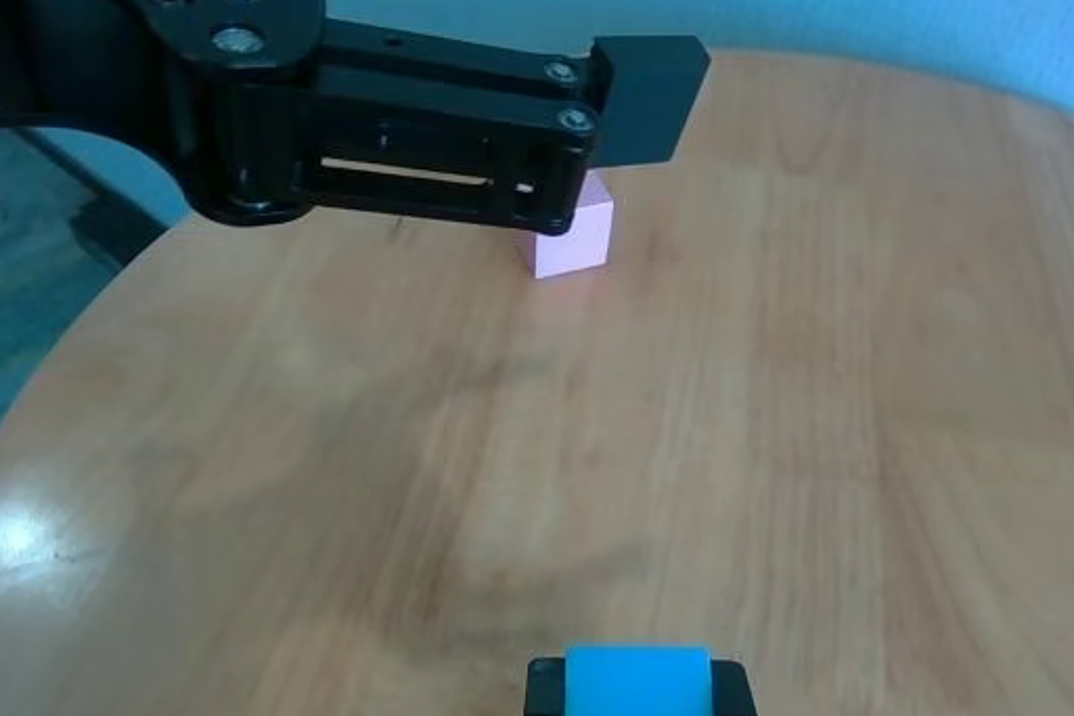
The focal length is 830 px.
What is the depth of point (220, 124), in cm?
10.2
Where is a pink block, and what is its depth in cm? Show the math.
Position in the image: (551, 254)
Edges: (532, 270), (613, 204)
Size in pixels = sqrt((613 - 532)^2 + (270 - 204)^2) = 104 px
Actual size: about 3.9 cm
Distance from the camera = focal length * actual size / size in pixels = 830 * 3.9 / 104 = 31.1 cm
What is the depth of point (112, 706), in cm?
21.6
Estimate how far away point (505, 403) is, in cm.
28.5
